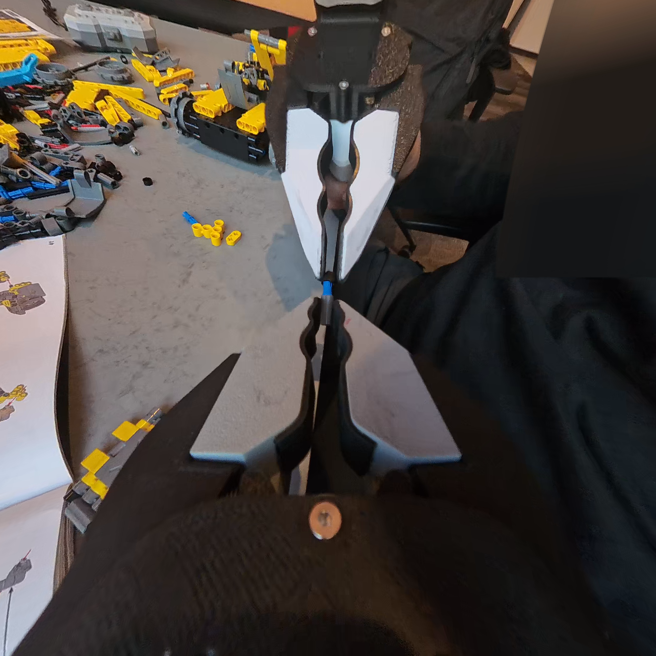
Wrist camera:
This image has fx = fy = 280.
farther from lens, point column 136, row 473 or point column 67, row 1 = Point column 67, row 1
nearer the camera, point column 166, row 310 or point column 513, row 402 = Point column 513, row 402
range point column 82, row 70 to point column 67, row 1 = 292 millimeters
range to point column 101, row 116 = 292 millimeters
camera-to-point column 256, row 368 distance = 89 millimeters
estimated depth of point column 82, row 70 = 348 millimeters
